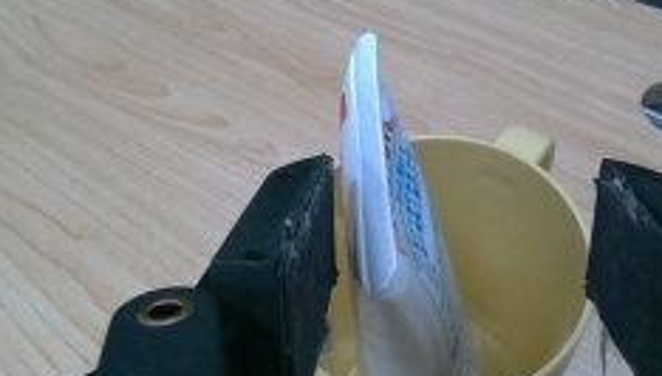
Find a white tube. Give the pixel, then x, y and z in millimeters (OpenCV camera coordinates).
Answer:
(388, 230), at (10, 7, 100)

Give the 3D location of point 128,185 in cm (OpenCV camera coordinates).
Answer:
(-10.2, -0.1, 33.1)

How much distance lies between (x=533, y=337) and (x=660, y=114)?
7.81 inches

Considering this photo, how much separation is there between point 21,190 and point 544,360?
0.275 meters

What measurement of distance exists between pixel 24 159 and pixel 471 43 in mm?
262

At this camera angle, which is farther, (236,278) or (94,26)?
(94,26)

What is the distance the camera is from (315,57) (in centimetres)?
38.3

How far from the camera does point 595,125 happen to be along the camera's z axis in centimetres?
31.8

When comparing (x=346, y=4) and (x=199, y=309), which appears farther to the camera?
(x=346, y=4)

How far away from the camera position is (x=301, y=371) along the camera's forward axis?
3.18 inches

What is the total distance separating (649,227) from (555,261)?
0.337ft

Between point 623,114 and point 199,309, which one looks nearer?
point 199,309

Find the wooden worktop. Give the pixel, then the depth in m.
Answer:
(29, 89), 0.394 m

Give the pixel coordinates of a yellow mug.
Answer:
(482,315)

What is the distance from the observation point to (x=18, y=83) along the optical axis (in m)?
0.399

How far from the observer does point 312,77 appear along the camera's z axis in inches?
14.60

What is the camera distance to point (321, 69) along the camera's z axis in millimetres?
375

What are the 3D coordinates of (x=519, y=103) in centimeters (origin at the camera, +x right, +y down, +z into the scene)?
(10.6, -4.8, 33.6)

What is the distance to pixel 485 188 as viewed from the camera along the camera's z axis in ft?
0.631

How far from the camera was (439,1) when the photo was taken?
408mm
